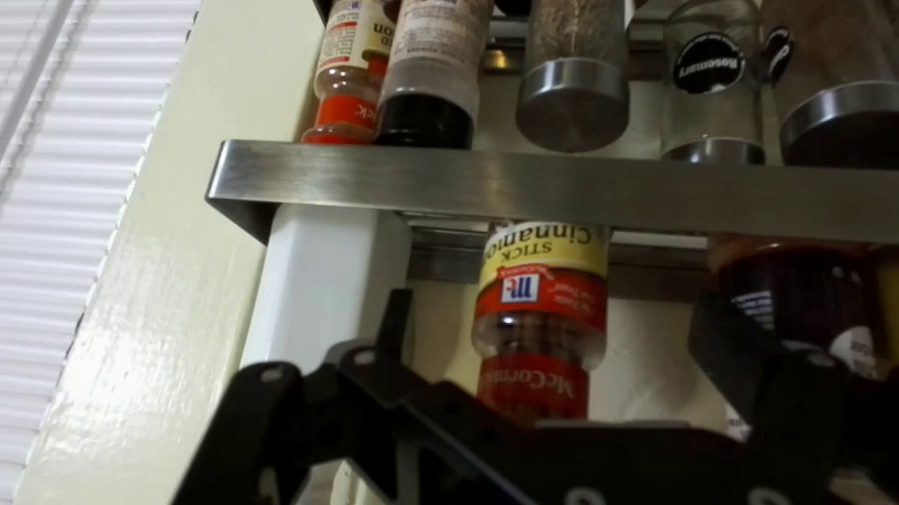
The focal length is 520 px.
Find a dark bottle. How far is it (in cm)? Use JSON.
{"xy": [793, 294], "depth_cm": 16.7}
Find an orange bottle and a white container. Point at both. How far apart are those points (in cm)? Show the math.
Orange bottle: pixel (541, 308), depth ≈ 15.8 cm
White container: pixel (316, 287), depth ≈ 19.2 cm
Gap in the image plane ≈ 7.9 cm
Depth gap = 19.2 − 15.8 = 3.4 cm
Distance = √(gap in the image plane² + depth gap²) = √(7.9² + 3.4²) = 8.6 cm
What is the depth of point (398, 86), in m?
0.215
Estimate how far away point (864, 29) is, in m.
0.204
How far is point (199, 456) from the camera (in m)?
0.085
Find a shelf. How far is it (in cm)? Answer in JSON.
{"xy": [478, 186], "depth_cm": 17.7}
